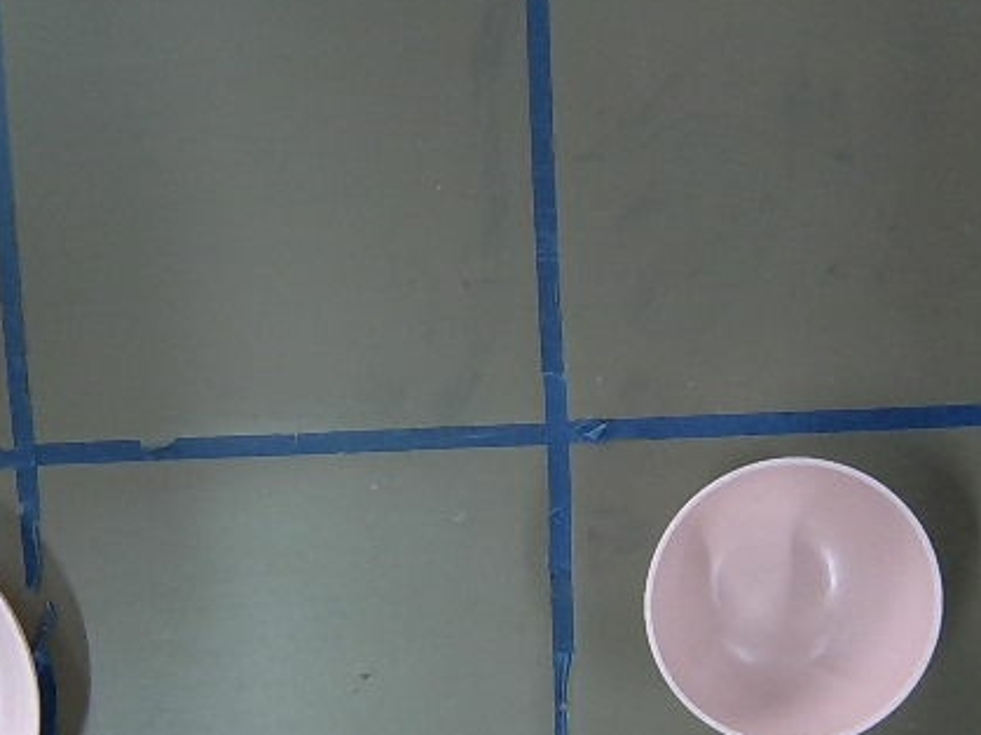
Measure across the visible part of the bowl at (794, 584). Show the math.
Physical size ≈ 11.9 cm
Edge pixels: (645, 602), (942, 602)
Apparent size = 942 − 645 = 297 px
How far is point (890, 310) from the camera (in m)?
0.47
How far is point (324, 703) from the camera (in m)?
0.50
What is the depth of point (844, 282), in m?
0.47
